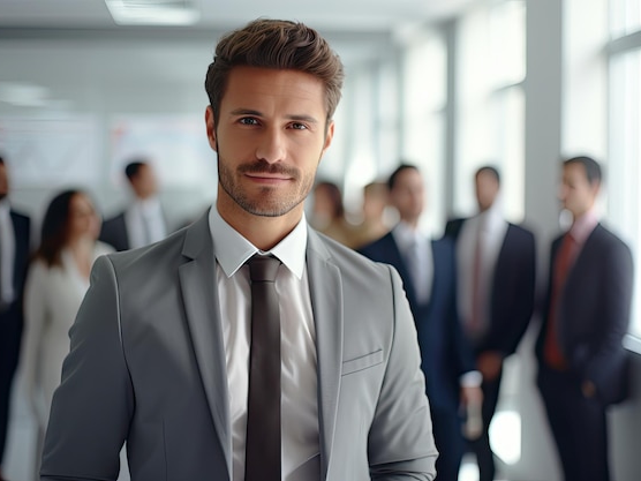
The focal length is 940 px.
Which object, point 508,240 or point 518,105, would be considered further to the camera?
point 518,105

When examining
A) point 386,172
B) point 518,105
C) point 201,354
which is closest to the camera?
point 201,354

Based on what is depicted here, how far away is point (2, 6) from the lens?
665cm

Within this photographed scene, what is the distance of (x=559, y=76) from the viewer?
16.3ft

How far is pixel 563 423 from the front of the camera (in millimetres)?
4244

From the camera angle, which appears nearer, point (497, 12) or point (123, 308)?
point (123, 308)

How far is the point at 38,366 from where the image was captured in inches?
173

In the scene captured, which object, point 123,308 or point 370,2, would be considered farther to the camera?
point 370,2

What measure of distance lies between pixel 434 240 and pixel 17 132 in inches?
148

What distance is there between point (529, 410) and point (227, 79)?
4.51 metres

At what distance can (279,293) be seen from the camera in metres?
1.41

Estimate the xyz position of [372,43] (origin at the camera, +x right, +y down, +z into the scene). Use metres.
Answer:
(0.41, -1.55, 7.39)

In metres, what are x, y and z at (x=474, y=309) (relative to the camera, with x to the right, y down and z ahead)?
(0.77, 0.35, 4.69)

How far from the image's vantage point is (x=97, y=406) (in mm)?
1258

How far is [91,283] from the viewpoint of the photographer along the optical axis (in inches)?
51.9

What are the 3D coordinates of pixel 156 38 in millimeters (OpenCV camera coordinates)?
(-1248, -1533, 7102)

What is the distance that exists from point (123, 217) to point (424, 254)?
2.49 metres

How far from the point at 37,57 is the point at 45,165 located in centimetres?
81

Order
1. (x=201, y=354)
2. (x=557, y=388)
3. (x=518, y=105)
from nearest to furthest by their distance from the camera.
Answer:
(x=201, y=354) < (x=557, y=388) < (x=518, y=105)

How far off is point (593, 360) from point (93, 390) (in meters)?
3.17

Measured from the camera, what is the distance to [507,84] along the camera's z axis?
20.5 feet

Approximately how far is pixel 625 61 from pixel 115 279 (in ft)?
13.5

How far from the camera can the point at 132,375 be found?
49.5 inches
